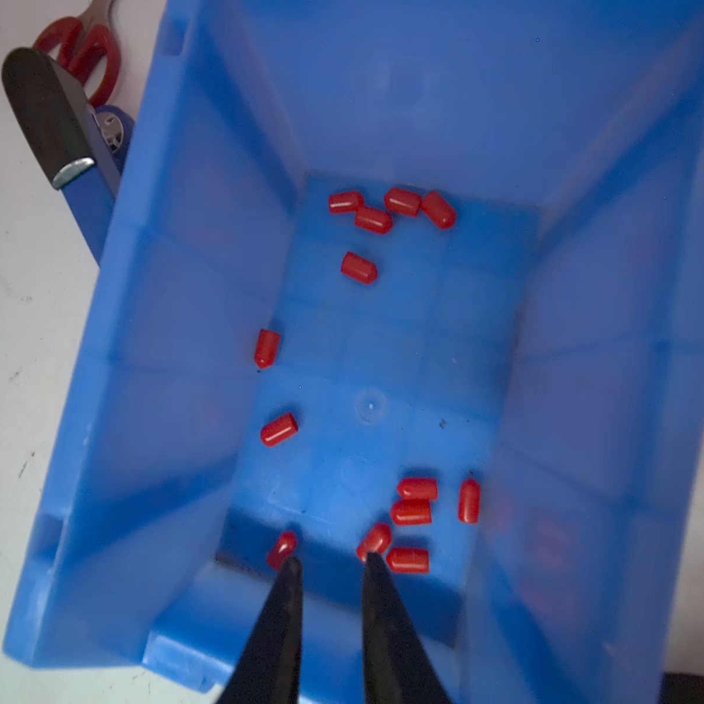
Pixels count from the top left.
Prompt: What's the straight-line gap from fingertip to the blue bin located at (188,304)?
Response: 102 mm.

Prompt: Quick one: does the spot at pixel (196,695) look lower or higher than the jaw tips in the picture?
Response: Lower.

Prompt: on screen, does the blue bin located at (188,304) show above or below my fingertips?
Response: Above.

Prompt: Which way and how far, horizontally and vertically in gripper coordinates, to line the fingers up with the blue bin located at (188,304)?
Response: Left by 57 mm; up by 36 mm.

